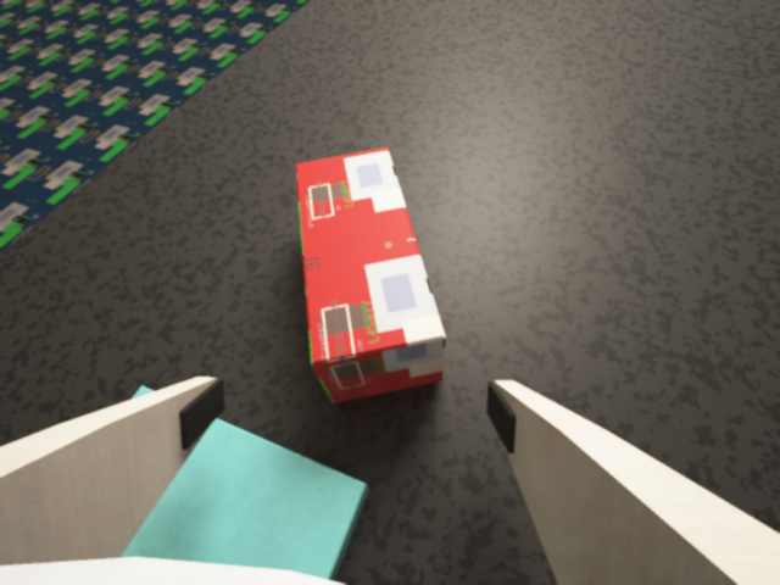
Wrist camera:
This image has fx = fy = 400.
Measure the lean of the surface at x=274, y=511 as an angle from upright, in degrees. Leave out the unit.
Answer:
90
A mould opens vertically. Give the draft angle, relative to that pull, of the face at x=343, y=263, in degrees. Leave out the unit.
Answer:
90
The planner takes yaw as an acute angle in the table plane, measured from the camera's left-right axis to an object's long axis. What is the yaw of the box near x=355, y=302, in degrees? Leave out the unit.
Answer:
79
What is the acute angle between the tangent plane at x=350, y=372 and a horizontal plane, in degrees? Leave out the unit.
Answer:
90
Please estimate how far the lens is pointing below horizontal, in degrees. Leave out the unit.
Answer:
55
